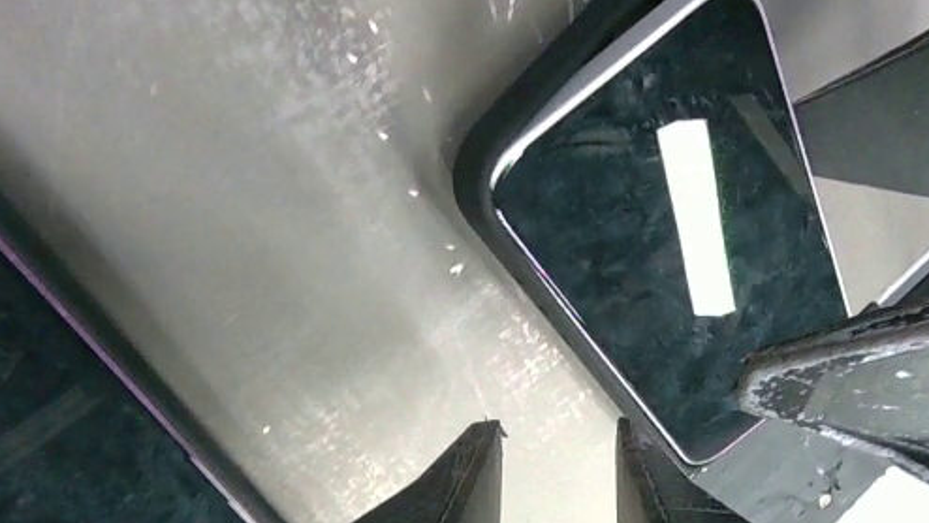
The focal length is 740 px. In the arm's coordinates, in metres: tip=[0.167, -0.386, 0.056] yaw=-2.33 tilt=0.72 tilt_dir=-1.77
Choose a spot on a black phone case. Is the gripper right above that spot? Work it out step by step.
Black phone case: pixel (21, 245)
Where the gripper would land: (451, 353)
Gap right in the image ≈ -0.076 m
Gap up in the image ≈ 0.049 m
Image right, in the arm's axes = (cos(yaw), sin(yaw)) = (cos(-2.33), sin(-2.33)) = (-0.688, -0.725)
Image up, in the arm's axes = (-sin(yaw), cos(yaw)) = (0.725, -0.688)
Move = gap right * image right + gap up * image up = -0.076 * (-0.688, -0.725) + 0.049 * (0.725, -0.688) = (0.088, 0.021) m
Goal = tip + move = (0.167, -0.386) + (0.088, 0.021) = (0.255, -0.365) m
Distance to move = sqrt(0.088^2 + 0.021^2) = 0.090 m
Lined up (within 0.02 m)? 0.090 >= 0.02, so no
